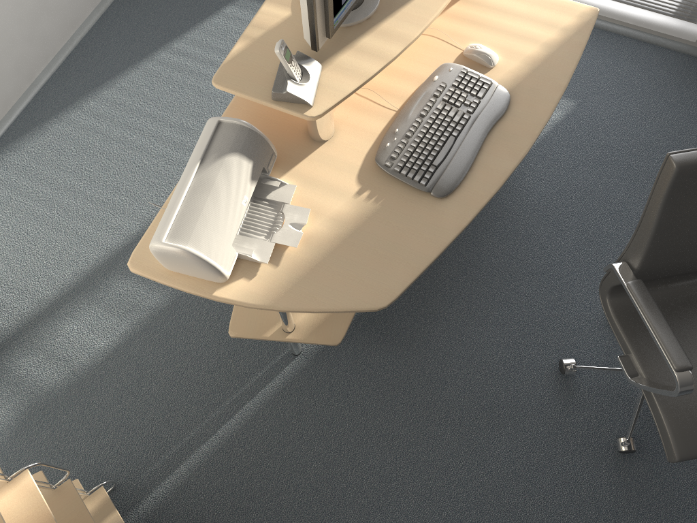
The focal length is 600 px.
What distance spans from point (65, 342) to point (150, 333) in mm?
331

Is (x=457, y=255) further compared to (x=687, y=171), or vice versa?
(x=457, y=255)

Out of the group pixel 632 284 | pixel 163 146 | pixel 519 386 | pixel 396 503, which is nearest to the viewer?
pixel 632 284

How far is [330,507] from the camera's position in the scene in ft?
6.80

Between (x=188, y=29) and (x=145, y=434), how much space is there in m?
1.98

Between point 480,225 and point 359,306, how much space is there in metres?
1.10

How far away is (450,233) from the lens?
1691 millimetres

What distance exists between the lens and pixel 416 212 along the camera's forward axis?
172 cm

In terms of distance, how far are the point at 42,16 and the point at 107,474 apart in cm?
206

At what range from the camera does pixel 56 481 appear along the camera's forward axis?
6.96 ft

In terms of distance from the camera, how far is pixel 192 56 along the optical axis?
2.95 metres

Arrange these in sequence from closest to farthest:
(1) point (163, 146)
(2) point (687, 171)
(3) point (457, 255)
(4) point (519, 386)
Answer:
(2) point (687, 171)
(4) point (519, 386)
(3) point (457, 255)
(1) point (163, 146)

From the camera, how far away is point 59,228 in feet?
8.38

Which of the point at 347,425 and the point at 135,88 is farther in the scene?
the point at 135,88

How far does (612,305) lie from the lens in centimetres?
184

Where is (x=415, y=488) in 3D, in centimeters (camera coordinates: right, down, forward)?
(23, 79, 209)

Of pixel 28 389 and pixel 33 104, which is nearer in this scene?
pixel 28 389

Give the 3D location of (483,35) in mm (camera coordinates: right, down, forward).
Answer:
(448, -750, 2001)

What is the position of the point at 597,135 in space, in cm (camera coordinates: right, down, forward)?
(112, -56, 271)

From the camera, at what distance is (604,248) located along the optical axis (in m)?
2.47

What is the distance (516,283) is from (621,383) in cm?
53

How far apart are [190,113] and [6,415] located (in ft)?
4.85

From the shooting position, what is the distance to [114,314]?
7.82 feet
